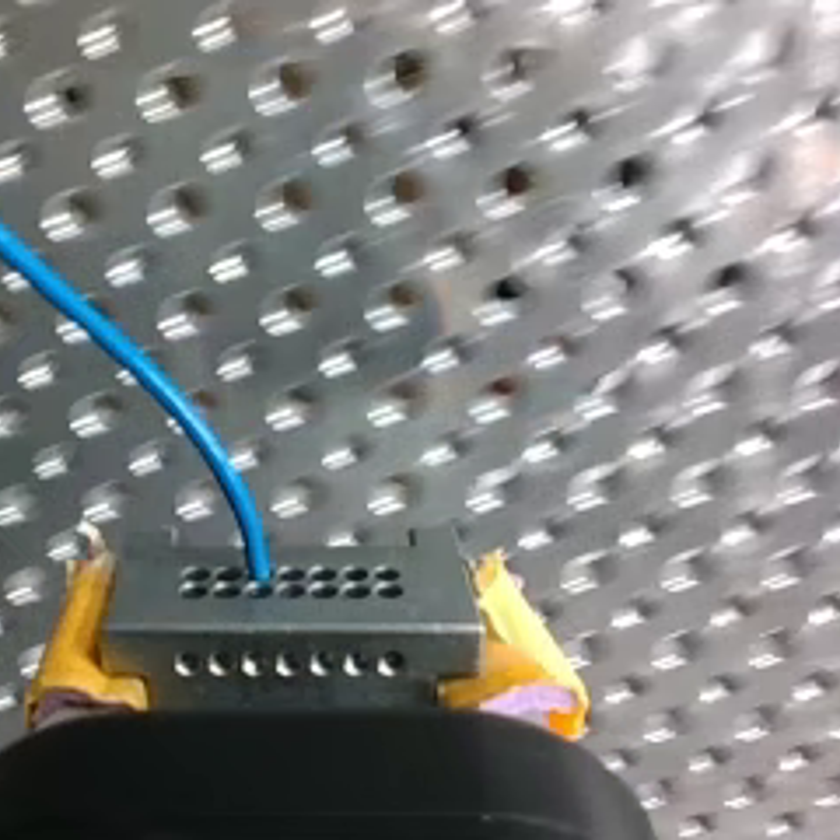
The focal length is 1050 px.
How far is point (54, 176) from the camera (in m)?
0.19
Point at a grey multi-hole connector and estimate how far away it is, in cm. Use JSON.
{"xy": [348, 635], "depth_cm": 12.0}
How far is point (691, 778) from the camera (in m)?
0.24
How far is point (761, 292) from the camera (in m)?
0.19
